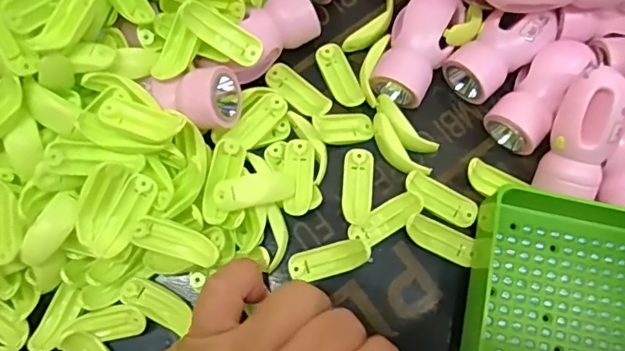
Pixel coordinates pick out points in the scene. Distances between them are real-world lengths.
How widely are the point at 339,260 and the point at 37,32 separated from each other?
6.98 inches

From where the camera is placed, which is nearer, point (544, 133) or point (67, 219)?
point (67, 219)

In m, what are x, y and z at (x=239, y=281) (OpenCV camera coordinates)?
(-0.033, 0.048, 0.239)

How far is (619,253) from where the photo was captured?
0.271 metres

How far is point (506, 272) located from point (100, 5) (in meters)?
0.238

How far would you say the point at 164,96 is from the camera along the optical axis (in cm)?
26.0

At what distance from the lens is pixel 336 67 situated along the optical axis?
0.979 ft

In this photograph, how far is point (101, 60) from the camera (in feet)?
0.802

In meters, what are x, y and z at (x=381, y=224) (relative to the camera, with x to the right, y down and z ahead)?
(0.036, 0.026, 0.277)

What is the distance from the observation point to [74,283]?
0.261 m

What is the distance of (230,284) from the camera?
0.238 m

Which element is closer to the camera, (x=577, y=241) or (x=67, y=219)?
(x=67, y=219)

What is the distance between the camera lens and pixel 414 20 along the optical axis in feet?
0.921

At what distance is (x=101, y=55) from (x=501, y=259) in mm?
217

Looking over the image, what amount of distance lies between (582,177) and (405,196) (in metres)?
0.088

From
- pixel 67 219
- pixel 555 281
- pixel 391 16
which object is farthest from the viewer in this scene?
pixel 391 16

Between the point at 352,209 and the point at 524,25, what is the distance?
13.2 cm

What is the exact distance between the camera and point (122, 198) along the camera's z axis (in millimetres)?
251

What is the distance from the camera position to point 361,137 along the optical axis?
0.952 ft

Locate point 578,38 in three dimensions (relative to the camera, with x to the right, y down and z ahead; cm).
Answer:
(14.6, -7.5, 29.1)

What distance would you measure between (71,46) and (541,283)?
25.2cm

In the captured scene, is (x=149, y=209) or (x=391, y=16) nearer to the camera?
(x=149, y=209)

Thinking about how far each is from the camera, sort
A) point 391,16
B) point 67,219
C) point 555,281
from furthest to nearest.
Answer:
1. point 391,16
2. point 555,281
3. point 67,219
